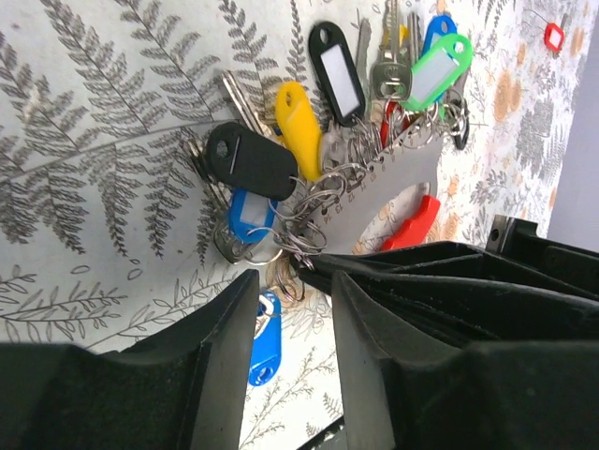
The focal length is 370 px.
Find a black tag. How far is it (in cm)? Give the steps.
Location: (244, 159)
Edge pixels: (239, 187), (264, 137)
Size in pixels = √((264 − 239)² + (187 − 137)²) = 56 px
Real size ≈ 2.2 cm
Depth = focal length × real size / size in pixels = 370 × 2.2 / 56 = 14.5 cm
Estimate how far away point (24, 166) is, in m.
0.095
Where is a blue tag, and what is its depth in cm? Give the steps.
Location: (265, 361)
Edge pixels: (262, 385), (275, 295)
Size in pixels = √((275 − 262)² + (385 − 295)²) = 91 px
Real size ≈ 4.5 cm
Depth = focal length × real size / size in pixels = 370 × 4.5 / 91 = 18.3 cm
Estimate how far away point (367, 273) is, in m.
0.149
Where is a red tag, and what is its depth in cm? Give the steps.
Location: (554, 33)
Edge pixels: (550, 49), (557, 26)
Size in pixels = √((557 − 550)² + (49 − 26)²) = 24 px
Real size ≈ 2.6 cm
Depth = focal length × real size / size in pixels = 370 × 2.6 / 24 = 40.1 cm
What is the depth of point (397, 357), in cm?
6.5
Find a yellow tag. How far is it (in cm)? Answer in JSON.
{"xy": [296, 119], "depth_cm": 15.0}
